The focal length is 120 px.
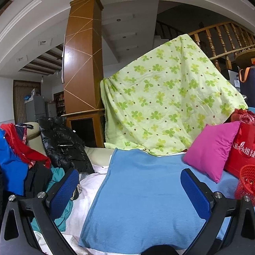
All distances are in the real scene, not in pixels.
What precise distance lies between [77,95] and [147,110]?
2.406ft

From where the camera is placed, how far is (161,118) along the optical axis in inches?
48.12

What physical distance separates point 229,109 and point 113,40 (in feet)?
11.336

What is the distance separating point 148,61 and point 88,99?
77.8 cm

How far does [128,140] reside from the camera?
124.4 centimetres

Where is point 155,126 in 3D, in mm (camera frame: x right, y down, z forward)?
(293, -15, 1215)

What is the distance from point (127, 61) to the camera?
164.76 inches

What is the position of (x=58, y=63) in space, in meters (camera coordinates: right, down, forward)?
(-2.449, -2.342, 3.365)

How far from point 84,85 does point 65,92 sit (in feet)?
0.767

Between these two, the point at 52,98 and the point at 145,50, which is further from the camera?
the point at 52,98

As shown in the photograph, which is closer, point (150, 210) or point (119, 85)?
point (150, 210)

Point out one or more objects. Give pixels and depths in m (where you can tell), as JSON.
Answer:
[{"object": "pink pillow", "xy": [211, 149], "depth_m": 0.584}, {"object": "green clover quilt", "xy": [168, 102], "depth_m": 1.208}, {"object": "red mesh basket", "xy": [250, 184]}, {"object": "blue towel", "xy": [145, 196], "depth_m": 0.529}, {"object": "red paper bag", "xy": [250, 149]}, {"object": "wooden pillar", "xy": [84, 68], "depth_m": 1.071}]

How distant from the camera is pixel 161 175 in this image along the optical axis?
0.687 meters

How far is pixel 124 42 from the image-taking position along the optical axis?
304.5cm

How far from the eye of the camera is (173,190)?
535 mm

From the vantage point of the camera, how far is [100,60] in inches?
49.86

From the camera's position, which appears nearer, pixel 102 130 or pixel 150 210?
pixel 150 210

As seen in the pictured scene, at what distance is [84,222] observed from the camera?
0.371 metres
